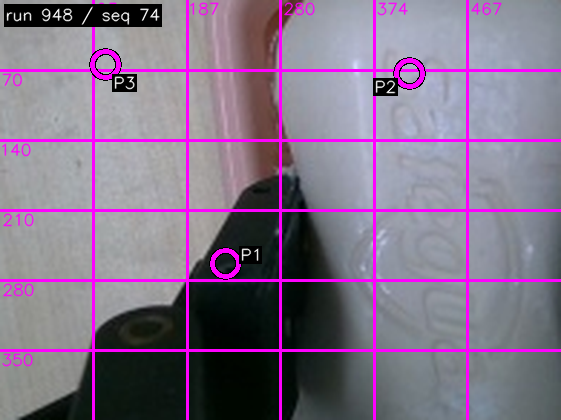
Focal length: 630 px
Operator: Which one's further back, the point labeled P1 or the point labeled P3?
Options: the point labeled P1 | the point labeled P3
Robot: the point labeled P3
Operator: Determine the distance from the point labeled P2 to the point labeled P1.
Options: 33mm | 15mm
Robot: 33mm
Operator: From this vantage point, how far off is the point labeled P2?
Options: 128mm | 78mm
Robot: 78mm
